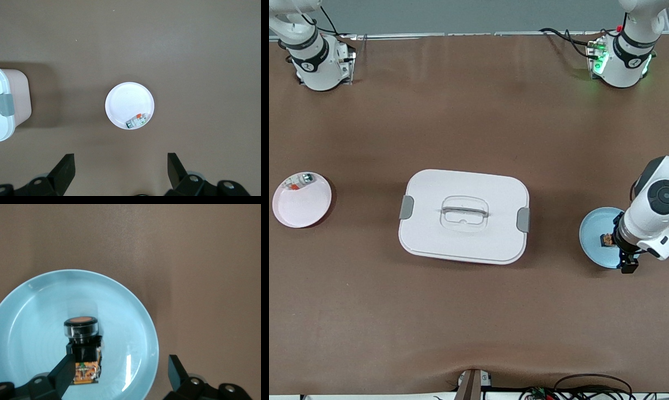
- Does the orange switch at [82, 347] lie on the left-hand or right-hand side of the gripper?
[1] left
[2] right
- 1
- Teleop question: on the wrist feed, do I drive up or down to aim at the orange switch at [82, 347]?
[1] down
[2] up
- 2
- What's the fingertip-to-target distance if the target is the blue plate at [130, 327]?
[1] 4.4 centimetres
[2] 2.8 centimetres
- 1
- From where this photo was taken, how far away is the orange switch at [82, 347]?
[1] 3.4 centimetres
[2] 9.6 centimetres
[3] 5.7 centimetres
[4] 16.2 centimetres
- 4
